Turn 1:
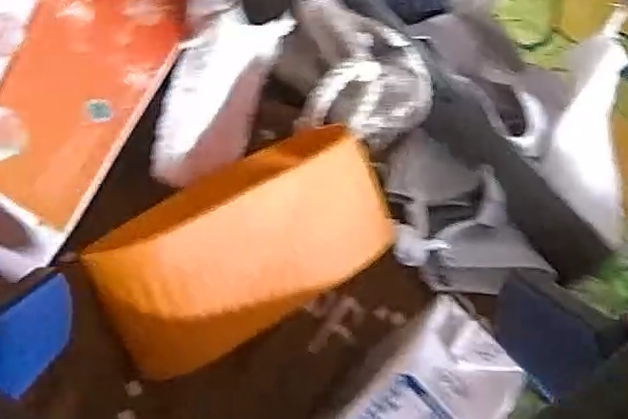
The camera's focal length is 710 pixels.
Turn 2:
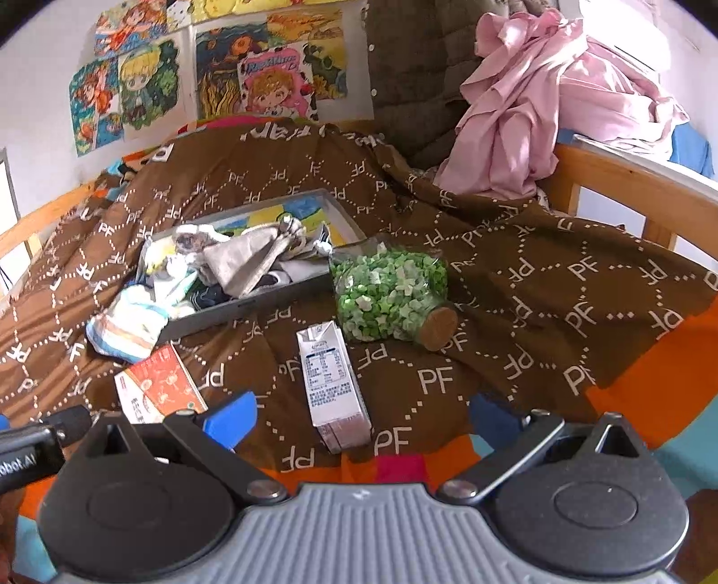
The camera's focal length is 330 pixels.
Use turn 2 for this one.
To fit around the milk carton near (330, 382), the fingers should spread 4.2 cm.
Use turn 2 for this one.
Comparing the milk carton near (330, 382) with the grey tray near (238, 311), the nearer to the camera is the milk carton.
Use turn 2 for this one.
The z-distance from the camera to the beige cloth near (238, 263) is 42.0 cm.
